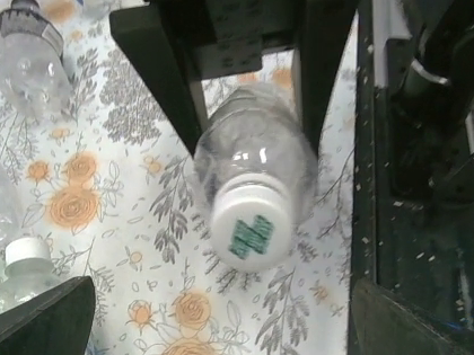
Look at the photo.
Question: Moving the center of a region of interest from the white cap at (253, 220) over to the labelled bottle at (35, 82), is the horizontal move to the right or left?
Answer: Left

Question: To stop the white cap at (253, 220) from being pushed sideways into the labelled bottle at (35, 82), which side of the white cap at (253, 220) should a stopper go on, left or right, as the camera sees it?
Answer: Left

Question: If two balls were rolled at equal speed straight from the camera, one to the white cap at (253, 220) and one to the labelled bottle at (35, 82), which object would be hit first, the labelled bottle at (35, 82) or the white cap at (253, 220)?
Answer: The white cap

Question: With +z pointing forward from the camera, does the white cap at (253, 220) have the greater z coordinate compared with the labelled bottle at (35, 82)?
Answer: No

